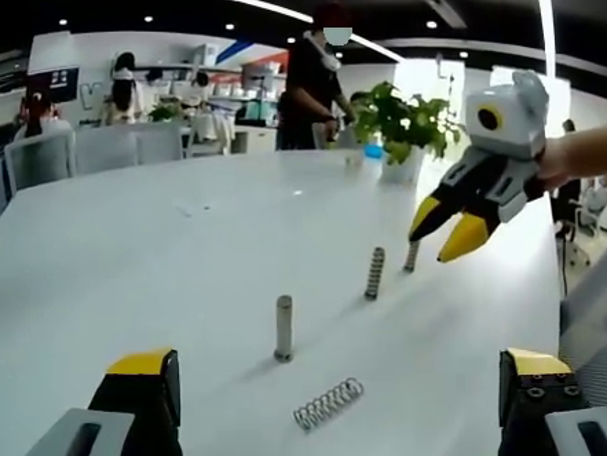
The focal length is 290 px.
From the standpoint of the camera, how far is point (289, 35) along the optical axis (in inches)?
174.13

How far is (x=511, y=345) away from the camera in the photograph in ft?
0.732

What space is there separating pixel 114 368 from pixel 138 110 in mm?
2737

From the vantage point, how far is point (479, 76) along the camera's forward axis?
357.8cm

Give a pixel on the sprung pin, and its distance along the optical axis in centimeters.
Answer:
(375, 273), 28.8 centimeters

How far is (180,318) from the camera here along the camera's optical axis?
0.819ft

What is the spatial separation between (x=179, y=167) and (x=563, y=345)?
3.513ft

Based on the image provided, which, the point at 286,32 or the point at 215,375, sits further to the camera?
the point at 286,32

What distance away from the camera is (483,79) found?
11.629 ft

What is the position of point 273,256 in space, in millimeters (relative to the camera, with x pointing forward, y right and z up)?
(383, -40, -38)

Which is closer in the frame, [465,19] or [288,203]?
[288,203]

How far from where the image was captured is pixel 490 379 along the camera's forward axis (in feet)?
0.615

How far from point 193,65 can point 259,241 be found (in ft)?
16.276

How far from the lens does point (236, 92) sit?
4117 mm

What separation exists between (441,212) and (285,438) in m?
0.223

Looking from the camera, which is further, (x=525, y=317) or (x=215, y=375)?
(x=525, y=317)

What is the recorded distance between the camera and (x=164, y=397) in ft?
0.241

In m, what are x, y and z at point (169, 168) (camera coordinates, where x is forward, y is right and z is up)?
(0.892, -0.452, 0.197)
